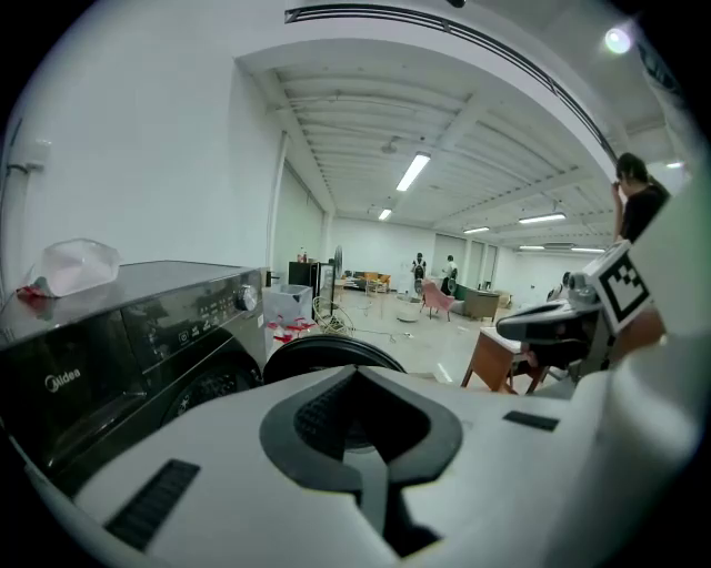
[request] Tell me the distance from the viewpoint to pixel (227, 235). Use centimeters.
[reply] About 114.9 cm
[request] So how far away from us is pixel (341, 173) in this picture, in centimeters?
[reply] About 320.0 cm
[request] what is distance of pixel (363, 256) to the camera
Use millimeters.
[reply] About 5914 mm
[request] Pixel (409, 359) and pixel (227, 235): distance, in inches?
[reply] About 96.2 in
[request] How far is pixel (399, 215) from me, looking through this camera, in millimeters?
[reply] About 5539 mm
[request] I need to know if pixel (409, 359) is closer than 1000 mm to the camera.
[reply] No
